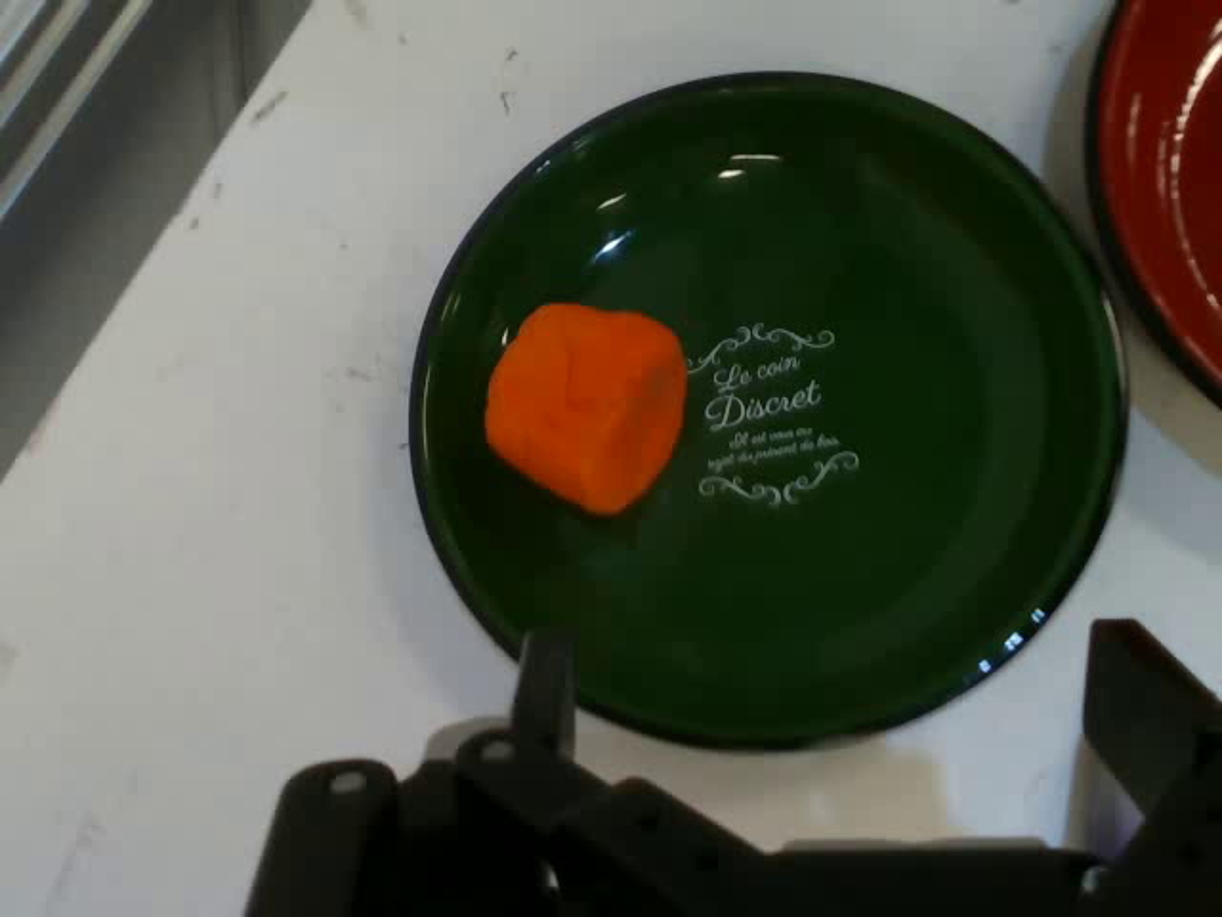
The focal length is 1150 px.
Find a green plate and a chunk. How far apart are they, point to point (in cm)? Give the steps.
Green plate: at (898, 575), depth ≈ 36.2 cm
Chunk: at (587, 405), depth ≈ 34.3 cm
Gap across the image ≈ 11.0 cm
Depth gap = 36.2 − 34.3 = 1.9 cm
Distance = √(gap across the image² + depth gap²) = √(11.0² + 1.9²) = 11.2 cm
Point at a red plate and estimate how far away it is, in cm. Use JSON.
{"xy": [1165, 191], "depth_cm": 36.9}
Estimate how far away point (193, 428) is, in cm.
42.6
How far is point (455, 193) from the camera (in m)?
0.436
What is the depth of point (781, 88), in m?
0.390
